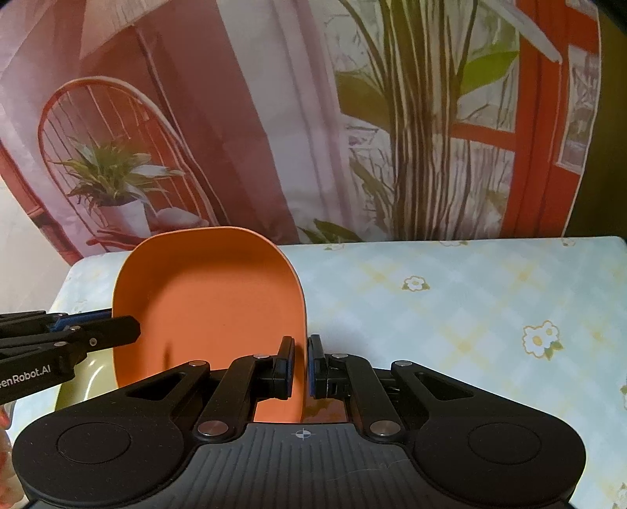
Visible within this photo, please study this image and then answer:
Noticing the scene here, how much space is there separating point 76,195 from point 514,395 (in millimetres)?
758

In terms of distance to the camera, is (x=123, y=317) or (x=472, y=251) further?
(x=472, y=251)

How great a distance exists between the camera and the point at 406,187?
31.6 cm

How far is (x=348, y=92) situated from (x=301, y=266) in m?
0.196

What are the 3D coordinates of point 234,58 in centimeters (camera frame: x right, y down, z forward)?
(-6.9, -22.2, 23.6)

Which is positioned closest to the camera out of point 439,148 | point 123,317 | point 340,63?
point 123,317

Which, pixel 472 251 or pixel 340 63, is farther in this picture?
pixel 472 251

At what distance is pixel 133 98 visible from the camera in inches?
11.18

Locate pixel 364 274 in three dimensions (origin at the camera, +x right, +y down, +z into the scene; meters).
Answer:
(0.066, 0.000, 0.299)

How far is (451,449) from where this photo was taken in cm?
4.6

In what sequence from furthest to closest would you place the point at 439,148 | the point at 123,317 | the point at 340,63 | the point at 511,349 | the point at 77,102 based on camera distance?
the point at 77,102 → the point at 439,148 → the point at 340,63 → the point at 511,349 → the point at 123,317

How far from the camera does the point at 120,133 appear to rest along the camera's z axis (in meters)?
0.333

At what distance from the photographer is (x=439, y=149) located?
26.5cm

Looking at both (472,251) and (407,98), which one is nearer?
(407,98)

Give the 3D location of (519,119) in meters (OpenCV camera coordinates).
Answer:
(0.221, -0.156, 0.201)

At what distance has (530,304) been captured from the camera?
219 millimetres

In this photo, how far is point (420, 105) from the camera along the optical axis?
23.3 cm

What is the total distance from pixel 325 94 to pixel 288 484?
30.8 centimetres

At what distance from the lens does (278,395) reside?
8.7 cm

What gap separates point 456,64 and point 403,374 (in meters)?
0.271

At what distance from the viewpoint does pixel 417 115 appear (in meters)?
0.244

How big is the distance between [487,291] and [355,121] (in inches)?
8.59

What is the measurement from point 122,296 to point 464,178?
0.342 m
